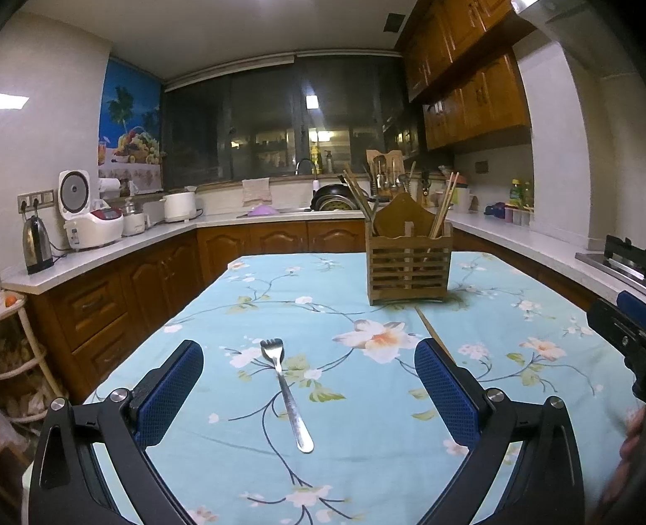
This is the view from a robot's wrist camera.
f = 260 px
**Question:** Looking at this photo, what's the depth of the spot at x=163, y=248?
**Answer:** 114.6 cm

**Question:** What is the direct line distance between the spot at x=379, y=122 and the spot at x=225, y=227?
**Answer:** 152.6 cm

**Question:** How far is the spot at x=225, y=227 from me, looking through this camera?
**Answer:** 147.0 cm

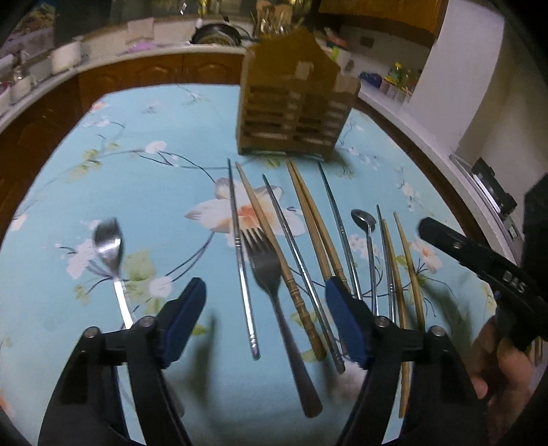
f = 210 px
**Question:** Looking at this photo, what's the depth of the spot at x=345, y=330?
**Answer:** 8.2 cm

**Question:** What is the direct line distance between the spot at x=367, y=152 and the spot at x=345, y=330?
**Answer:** 38.5 cm

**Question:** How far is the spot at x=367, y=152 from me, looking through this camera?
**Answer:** 36.8 cm

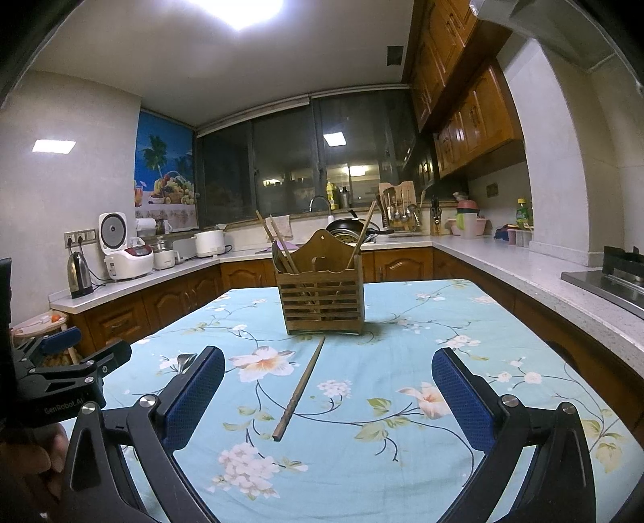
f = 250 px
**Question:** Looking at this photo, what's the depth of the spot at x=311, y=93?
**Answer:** 190.4 cm

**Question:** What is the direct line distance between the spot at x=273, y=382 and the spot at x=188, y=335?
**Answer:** 27.9 cm

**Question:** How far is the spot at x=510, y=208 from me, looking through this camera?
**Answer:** 118.5 cm

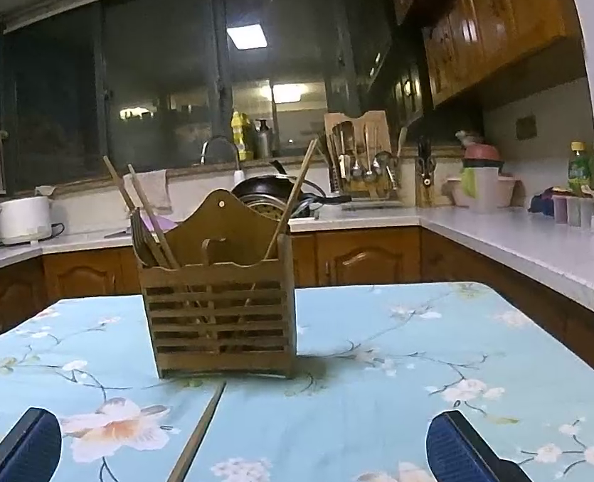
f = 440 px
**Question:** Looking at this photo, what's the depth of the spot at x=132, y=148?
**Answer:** 217.8 cm

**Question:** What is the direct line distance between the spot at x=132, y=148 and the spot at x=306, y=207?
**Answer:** 111.5 cm

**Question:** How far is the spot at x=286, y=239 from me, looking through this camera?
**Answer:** 41.2 cm

